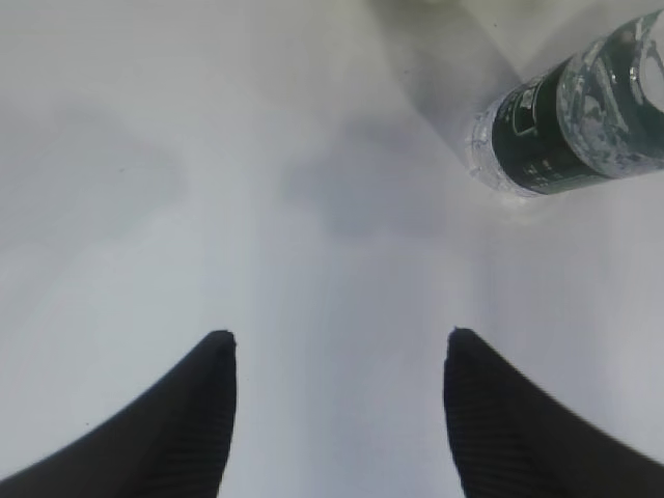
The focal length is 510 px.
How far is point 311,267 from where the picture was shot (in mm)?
257

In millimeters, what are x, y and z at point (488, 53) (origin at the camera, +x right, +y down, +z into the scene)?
(85, -97, 279)

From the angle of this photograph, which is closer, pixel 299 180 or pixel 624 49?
pixel 624 49

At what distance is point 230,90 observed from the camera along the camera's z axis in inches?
9.91

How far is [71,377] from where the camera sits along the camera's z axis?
235mm

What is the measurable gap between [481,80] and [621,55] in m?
0.109

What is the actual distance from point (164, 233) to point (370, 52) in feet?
0.457

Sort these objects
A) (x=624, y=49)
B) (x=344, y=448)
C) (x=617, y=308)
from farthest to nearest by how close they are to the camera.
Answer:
(x=617, y=308)
(x=344, y=448)
(x=624, y=49)

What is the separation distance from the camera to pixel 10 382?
0.230 m

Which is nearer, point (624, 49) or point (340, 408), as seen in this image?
point (624, 49)

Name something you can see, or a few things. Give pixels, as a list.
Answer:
- water bottle (581, 118)

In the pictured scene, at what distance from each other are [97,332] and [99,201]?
0.198 feet

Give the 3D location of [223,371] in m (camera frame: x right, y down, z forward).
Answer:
(-0.022, 0.028, 0.104)

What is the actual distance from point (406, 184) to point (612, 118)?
0.354 feet

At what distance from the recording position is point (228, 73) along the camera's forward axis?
0.252 m

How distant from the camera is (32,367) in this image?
23.2 centimetres

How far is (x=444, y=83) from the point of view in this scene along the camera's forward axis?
27.4cm

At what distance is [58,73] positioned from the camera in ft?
0.778
